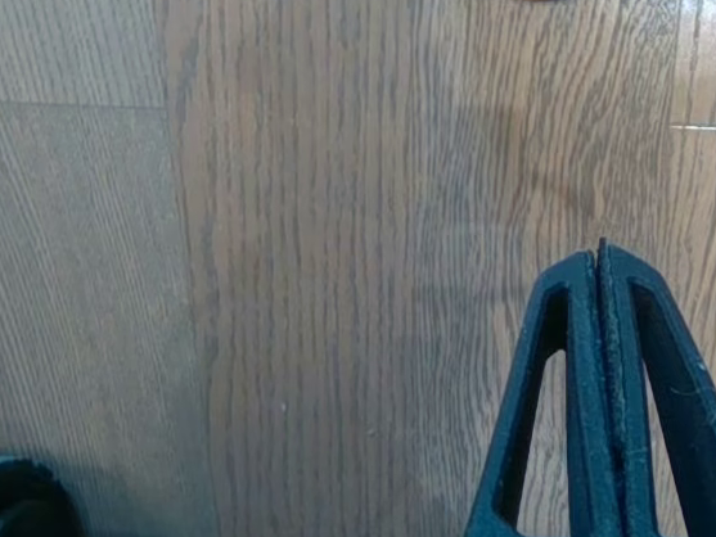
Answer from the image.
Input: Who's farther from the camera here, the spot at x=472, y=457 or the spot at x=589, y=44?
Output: the spot at x=472, y=457
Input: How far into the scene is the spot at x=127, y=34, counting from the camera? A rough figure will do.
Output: ~18 inches
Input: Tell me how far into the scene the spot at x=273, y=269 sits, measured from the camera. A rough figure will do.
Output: ~18 inches
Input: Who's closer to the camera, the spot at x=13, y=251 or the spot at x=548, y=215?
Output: the spot at x=548, y=215
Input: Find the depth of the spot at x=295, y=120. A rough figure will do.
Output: ~17 inches
